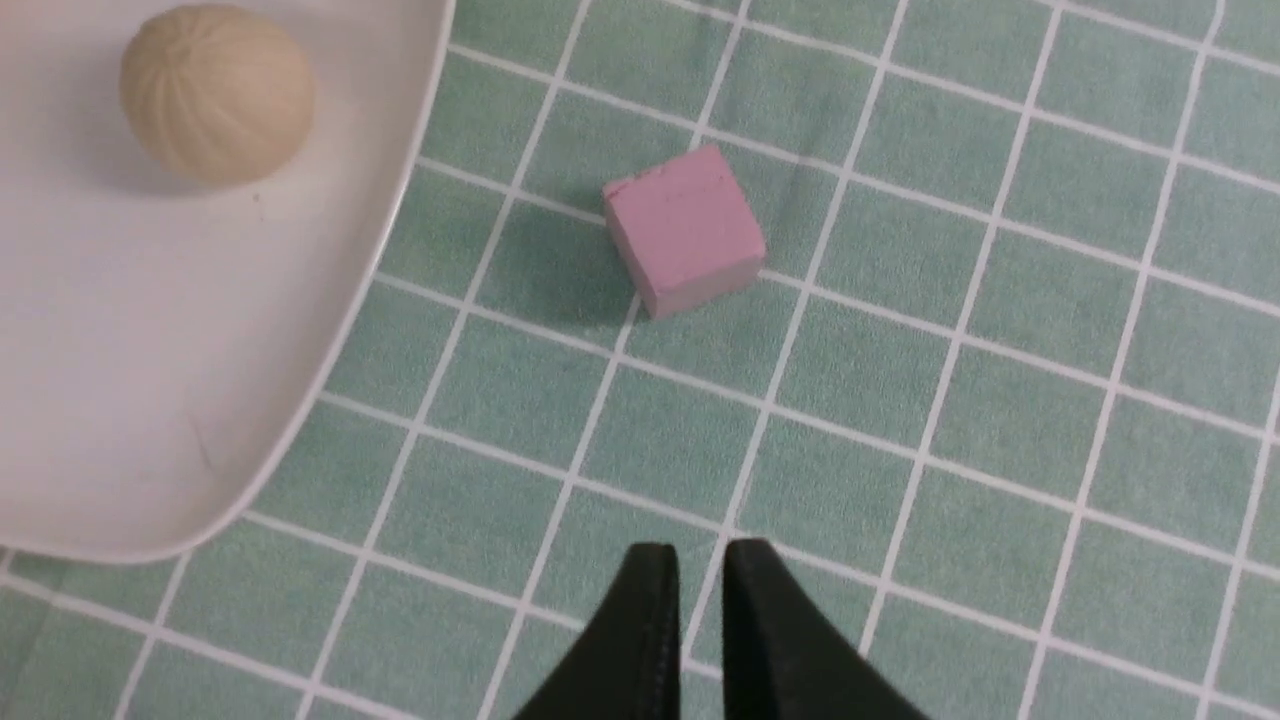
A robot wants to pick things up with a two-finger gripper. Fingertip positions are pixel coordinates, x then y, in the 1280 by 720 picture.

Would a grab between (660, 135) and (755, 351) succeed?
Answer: Yes

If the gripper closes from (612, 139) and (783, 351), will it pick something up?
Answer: Yes

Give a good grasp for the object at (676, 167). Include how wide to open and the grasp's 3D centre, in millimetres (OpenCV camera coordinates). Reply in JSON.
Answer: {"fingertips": [[595, 287], [767, 216]], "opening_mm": 58, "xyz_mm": [7, -39, 282]}

